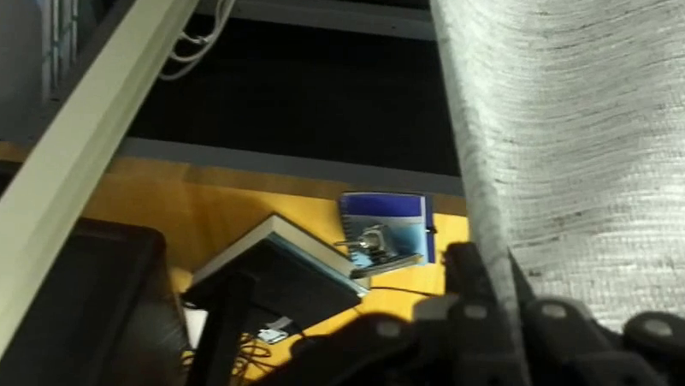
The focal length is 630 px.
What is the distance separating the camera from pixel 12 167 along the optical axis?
107.3 cm

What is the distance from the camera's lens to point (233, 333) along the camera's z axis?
1.076 m

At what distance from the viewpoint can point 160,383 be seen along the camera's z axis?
1202mm

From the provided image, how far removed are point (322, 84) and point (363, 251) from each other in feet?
1.741

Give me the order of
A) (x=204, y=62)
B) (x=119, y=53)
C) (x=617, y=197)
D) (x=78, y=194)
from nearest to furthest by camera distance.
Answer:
(x=617, y=197) → (x=78, y=194) → (x=119, y=53) → (x=204, y=62)

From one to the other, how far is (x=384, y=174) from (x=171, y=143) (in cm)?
36.9

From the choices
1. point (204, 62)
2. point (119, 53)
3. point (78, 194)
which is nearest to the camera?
point (78, 194)

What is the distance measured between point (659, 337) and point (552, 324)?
0.019m

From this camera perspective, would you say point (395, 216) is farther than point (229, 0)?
No

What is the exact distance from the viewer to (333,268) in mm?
1078

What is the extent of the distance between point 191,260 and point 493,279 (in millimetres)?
1085

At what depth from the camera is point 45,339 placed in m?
0.982

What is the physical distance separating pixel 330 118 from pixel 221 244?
41.5 centimetres

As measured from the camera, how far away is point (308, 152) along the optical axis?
134.0 cm

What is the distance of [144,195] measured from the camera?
42.23 inches

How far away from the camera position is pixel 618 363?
3.97 inches

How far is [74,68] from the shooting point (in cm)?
122.5

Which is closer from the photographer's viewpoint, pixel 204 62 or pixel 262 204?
pixel 262 204

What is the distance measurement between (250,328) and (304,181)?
36.7 cm

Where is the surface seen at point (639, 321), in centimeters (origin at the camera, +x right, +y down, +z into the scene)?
(5.8, 2.5, 12.1)

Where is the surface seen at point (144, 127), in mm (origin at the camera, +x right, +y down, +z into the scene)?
(-426, -140, 1366)

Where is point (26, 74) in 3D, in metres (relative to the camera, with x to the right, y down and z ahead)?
(-0.646, -0.241, 1.306)
